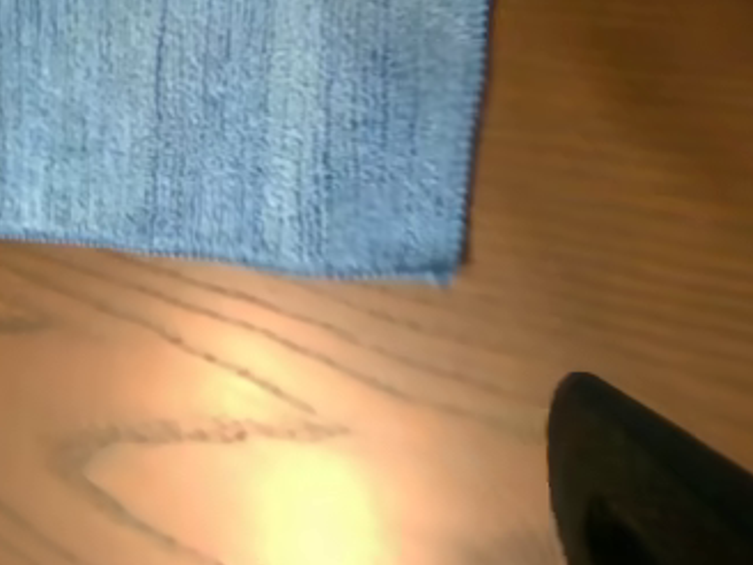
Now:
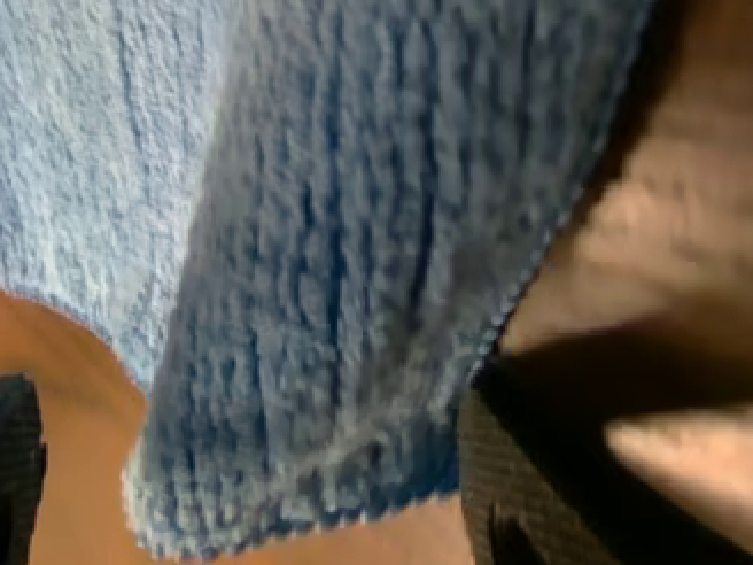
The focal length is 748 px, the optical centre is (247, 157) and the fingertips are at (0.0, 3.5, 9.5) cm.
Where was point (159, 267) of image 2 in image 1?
[163, 177]
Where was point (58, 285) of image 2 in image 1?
[38, 219]
